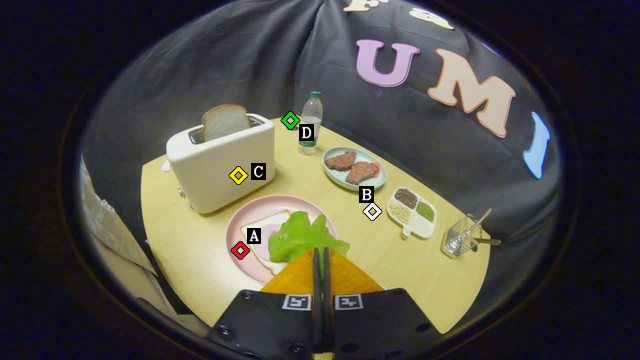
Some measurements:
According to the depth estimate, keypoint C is thirty centimetres from the camera.
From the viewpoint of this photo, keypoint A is twenty-six centimetres away.
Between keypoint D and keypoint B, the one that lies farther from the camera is keypoint D.
